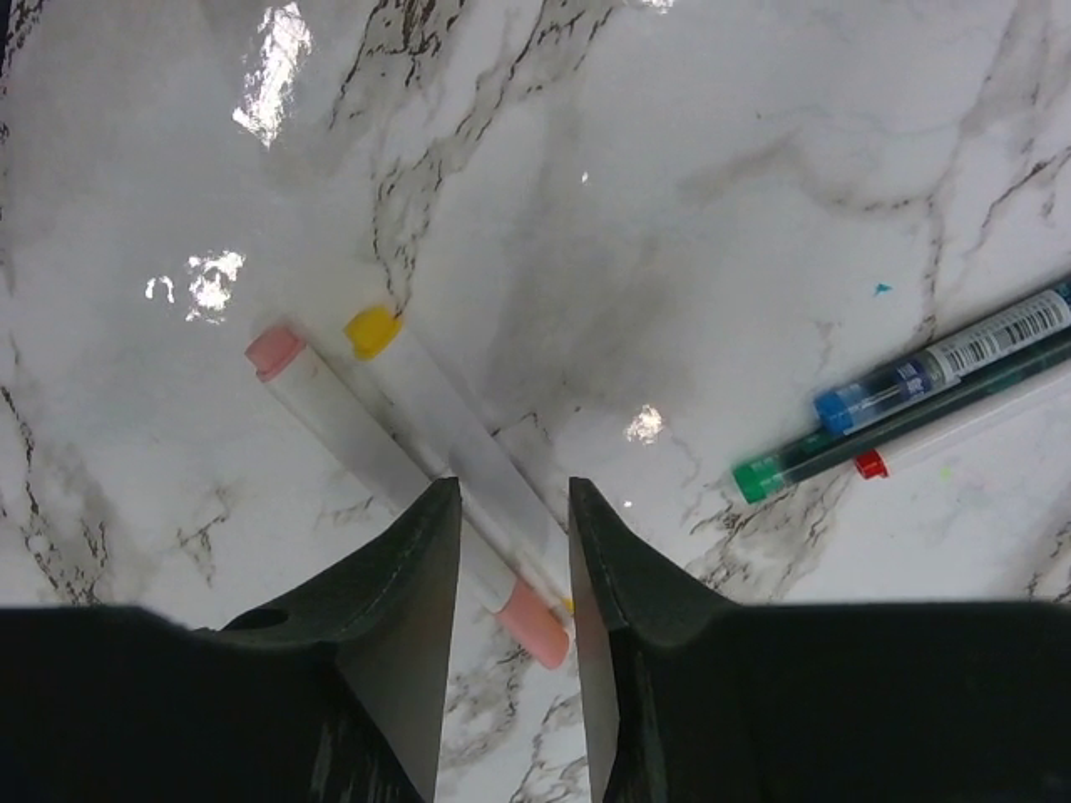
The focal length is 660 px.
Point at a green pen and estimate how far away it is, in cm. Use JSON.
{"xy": [820, 450], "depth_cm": 16.4}
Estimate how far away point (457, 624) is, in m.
0.195
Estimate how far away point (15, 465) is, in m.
0.157
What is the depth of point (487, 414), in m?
0.160
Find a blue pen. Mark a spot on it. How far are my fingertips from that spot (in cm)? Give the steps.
Where the fingertips would meet: at (513, 492), depth ≈ 14.9 cm
Blue pen: at (921, 375), depth ≈ 15.4 cm
Forward = object depth − fingertip depth = 15.4 − 14.9 = 0.5 cm
Right of the fingertips ≈ 9.6 cm
Down from the fingertips ≈ -2.7 cm
Total distance = √(forward² + right² + down²) = √(0.5² + 9.6² + (-2.7)²) = 10.0 cm
